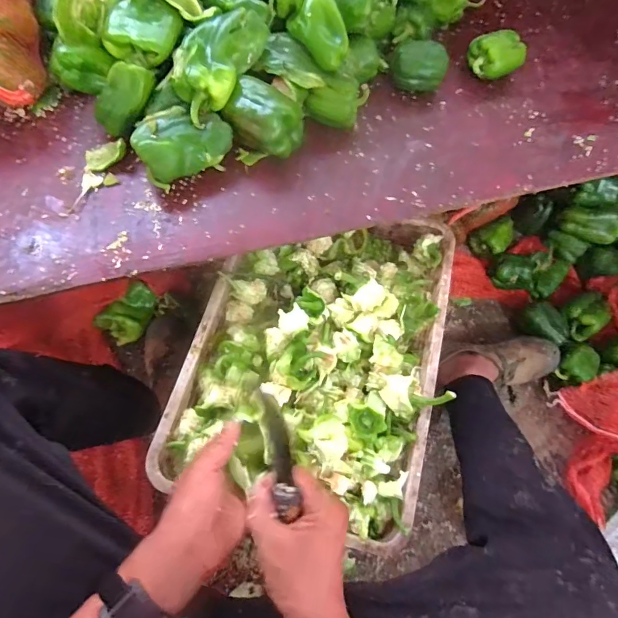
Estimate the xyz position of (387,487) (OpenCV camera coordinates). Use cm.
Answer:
(10.2, 23.0, 53.7)

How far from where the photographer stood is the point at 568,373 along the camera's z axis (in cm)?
87.3

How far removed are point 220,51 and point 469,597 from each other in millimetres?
757

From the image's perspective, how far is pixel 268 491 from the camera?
15.59 inches

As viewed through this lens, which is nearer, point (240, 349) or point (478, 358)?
point (240, 349)

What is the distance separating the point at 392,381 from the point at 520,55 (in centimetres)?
62.3

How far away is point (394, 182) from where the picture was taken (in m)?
0.65

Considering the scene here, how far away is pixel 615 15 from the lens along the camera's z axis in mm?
853

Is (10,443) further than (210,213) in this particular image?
No

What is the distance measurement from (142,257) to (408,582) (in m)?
0.52

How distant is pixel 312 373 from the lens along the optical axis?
0.59 meters

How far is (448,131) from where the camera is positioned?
709 mm

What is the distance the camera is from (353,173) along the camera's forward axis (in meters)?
0.66

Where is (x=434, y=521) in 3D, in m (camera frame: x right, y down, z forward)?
(0.240, 0.406, 0.795)

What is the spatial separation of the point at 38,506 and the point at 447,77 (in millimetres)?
862

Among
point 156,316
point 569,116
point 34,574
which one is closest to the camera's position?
point 34,574

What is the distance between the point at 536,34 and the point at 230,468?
96.5cm

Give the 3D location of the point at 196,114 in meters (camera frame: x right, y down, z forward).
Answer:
(-0.161, -0.278, 0.594)

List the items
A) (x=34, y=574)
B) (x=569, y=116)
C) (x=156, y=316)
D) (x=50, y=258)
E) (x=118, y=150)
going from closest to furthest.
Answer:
(x=34, y=574), (x=50, y=258), (x=118, y=150), (x=569, y=116), (x=156, y=316)

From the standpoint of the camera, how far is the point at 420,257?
70.6 centimetres

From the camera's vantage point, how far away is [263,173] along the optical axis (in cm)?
64.7

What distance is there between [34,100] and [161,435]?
567 mm
